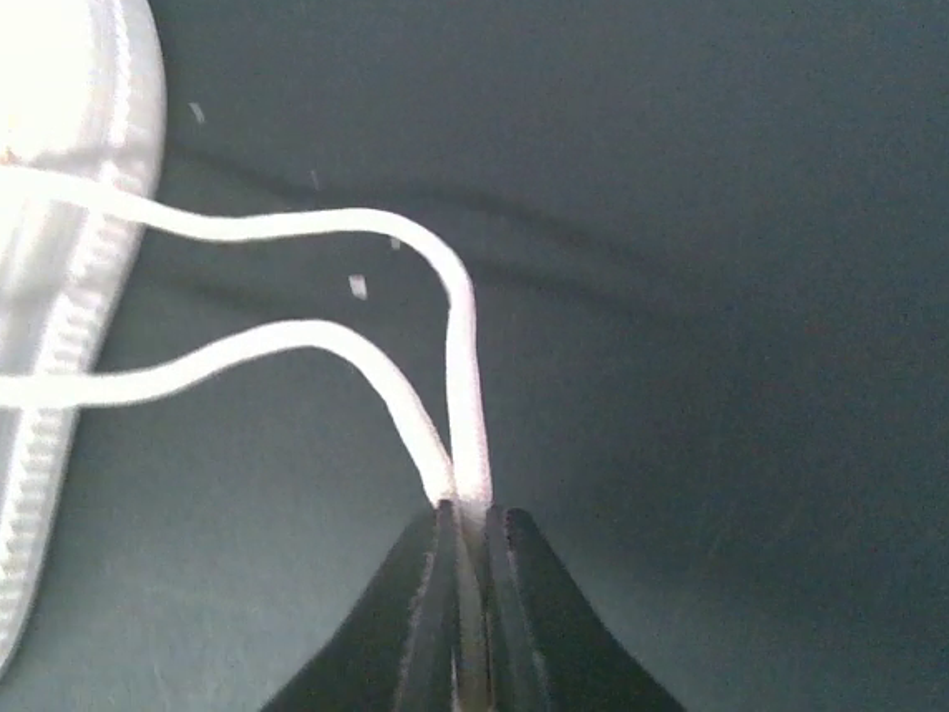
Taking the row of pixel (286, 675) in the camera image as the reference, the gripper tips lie above it.
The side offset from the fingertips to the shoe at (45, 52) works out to 116 millimetres left.
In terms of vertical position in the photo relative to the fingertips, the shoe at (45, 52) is further up.
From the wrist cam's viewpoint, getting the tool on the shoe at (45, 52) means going up.
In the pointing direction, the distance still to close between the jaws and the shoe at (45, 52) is 116 millimetres.
